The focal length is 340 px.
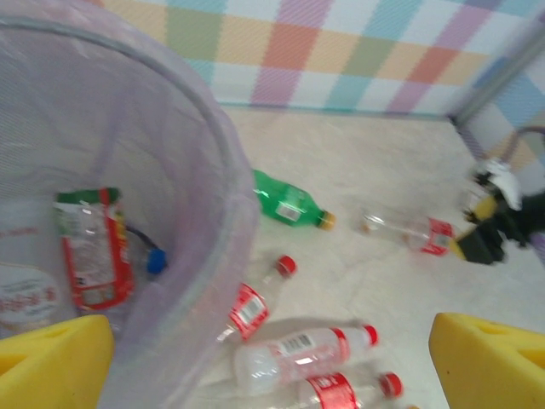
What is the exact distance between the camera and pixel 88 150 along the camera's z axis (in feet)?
1.055

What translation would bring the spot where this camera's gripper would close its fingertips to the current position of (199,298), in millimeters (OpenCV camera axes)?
(-37, 14, 83)

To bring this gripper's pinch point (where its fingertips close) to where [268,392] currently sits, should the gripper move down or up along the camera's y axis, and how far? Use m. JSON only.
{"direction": "down", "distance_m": 0.177}

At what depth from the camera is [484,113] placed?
2.842ft

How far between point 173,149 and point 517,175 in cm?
86.1

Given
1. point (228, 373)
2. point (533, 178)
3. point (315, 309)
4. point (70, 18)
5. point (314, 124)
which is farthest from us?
point (533, 178)

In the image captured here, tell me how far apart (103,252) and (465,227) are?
0.662 meters

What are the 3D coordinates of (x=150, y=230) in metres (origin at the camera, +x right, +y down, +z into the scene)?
(-0.148, 0.031, 0.422)

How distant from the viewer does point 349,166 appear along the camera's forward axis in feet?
2.195

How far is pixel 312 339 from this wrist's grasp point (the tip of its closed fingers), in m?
0.349

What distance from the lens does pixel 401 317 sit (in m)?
0.524

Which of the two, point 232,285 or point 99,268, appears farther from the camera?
point 99,268

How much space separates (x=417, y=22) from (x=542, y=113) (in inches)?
15.06

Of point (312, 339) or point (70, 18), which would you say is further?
point (312, 339)

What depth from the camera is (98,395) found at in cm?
8.6

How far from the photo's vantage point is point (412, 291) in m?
0.556

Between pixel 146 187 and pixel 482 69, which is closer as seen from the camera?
pixel 146 187

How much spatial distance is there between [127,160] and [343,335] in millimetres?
337

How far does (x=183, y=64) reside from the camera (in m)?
0.255

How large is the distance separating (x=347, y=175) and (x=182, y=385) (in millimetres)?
540

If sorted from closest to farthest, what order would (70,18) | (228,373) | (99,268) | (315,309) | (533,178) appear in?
(70,18), (99,268), (228,373), (315,309), (533,178)

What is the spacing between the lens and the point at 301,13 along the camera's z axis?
1.823 ft

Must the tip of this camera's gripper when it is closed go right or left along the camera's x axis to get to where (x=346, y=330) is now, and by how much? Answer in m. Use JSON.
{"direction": "right", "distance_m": 0.106}

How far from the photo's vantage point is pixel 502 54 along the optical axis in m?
0.761

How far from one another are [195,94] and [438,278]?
1.755ft

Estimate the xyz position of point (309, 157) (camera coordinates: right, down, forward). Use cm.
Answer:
(8.1, -9.4, 64.9)

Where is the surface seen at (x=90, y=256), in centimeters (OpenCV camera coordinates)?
(-17.5, 5.1, 32.9)
